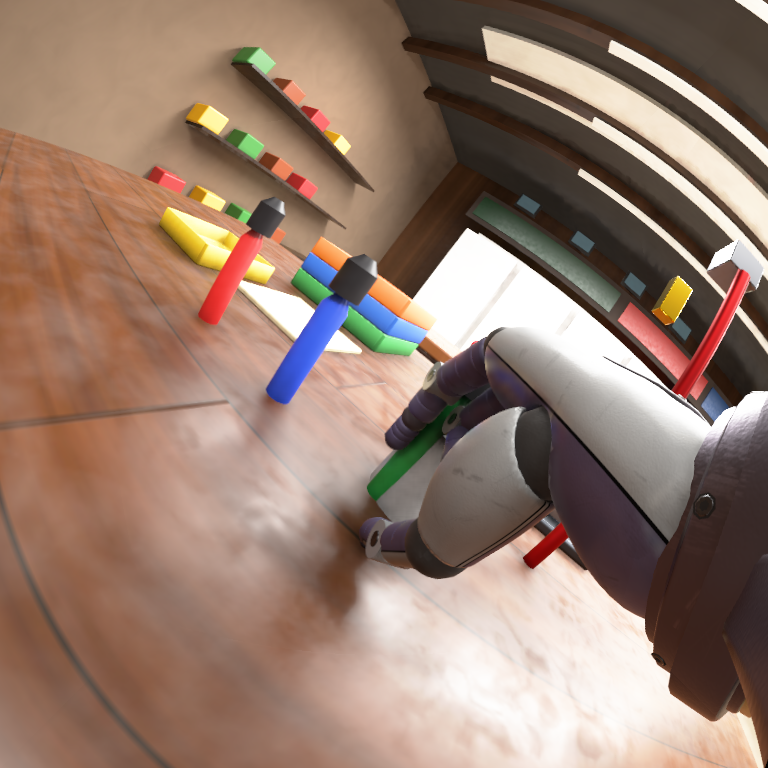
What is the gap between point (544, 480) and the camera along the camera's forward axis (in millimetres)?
72

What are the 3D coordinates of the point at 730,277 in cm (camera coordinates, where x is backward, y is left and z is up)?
(-19.5, -32.5, 10.0)

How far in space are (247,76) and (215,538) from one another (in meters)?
3.783

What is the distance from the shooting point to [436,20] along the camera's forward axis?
2382 mm

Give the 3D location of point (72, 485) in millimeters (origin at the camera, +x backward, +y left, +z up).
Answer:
(-81, 108, -35)

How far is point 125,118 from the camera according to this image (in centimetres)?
166.1

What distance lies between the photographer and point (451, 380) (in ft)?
0.524

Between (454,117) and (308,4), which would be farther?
(454,117)

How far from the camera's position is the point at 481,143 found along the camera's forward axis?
4865mm

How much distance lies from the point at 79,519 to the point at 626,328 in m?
6.002

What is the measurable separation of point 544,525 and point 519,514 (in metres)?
0.322

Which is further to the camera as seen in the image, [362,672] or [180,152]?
[180,152]

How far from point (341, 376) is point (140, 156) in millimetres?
3369

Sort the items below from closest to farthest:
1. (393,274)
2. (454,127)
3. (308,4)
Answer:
(308,4), (454,127), (393,274)

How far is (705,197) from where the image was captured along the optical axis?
1.975m

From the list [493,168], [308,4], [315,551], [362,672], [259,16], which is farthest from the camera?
[493,168]

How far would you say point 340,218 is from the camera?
4988 millimetres

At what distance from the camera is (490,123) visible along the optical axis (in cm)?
378.9

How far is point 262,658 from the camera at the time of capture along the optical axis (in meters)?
0.081

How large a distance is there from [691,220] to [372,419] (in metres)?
4.827

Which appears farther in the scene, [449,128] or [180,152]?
[449,128]

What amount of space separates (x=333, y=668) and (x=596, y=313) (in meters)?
6.864

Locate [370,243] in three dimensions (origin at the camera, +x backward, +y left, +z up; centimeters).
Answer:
(-616.8, 25.6, 266.1)
